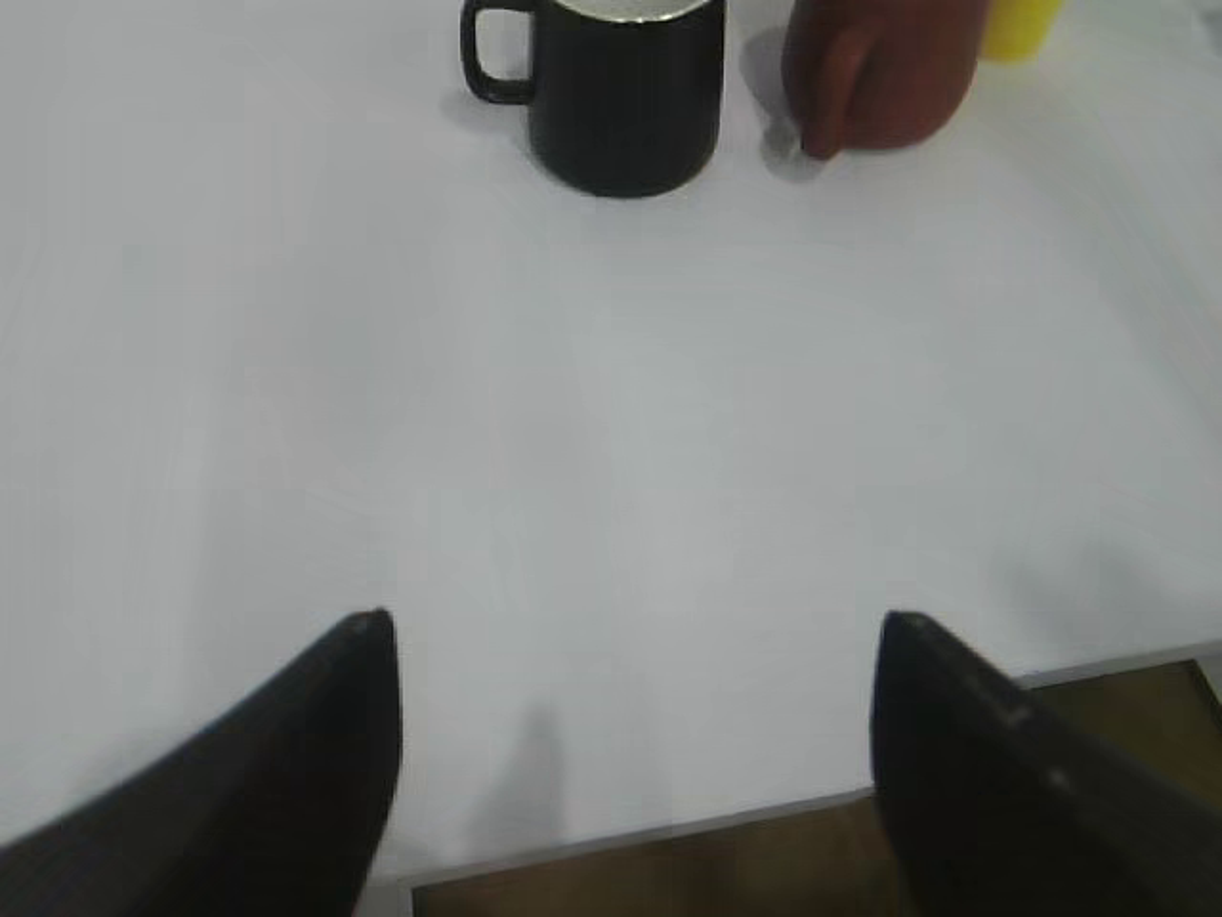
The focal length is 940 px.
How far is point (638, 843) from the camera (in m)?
0.267
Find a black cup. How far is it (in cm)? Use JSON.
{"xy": [621, 94], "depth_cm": 39.3}
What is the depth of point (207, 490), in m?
0.325
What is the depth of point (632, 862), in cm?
27.1
